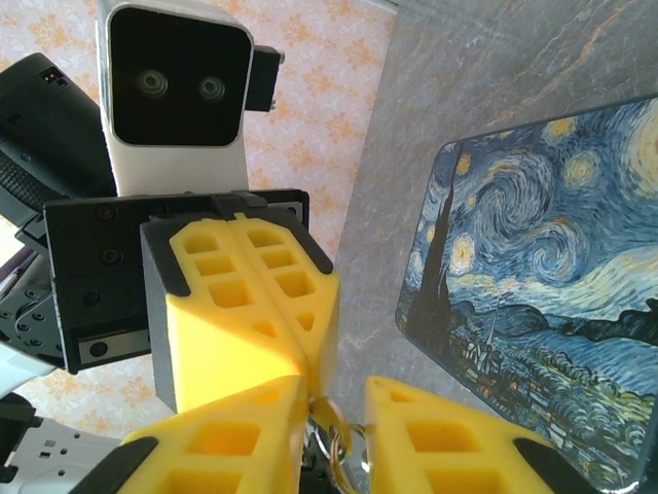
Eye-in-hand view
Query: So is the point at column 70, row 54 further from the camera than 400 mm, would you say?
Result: Yes.
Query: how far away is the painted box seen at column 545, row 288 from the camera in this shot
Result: Around 158 mm.
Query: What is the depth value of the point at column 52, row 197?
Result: Around 186 mm.
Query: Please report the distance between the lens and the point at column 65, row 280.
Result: Around 130 mm.
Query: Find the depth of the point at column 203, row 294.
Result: Around 102 mm.
